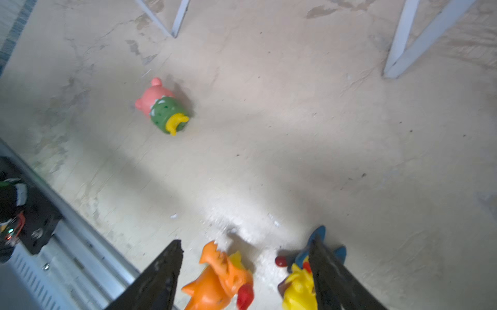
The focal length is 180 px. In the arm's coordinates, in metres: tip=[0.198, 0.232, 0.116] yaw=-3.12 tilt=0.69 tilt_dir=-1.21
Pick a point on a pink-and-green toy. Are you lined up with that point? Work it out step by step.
Pink-and-green toy: pixel (163, 107)
Where the gripper would land if it went straight down: (269, 218)
Gap right in the picture ≈ -0.112 m
Gap up in the picture ≈ 0.118 m
Picture right, in the arm's axes = (cos(yaw), sin(yaw)) = (cos(-3.12), sin(-3.12)) = (-1.000, -0.022)
Picture up, in the arm's axes = (-sin(yaw), cos(yaw)) = (0.022, -1.000)
Move = gap right × picture right + gap up × picture up = -0.112 × (-1.000, -0.022) + 0.118 × (0.022, -1.000) = (0.115, -0.116) m
Goal = tip + move = (0.198, 0.232) + (0.115, -0.116) = (0.313, 0.116) m
Distance to move = √(0.115² + (-0.116)²) = 0.163 m
Lined up (within 0.02 m)? 0.163 ≥ 0.02, so no
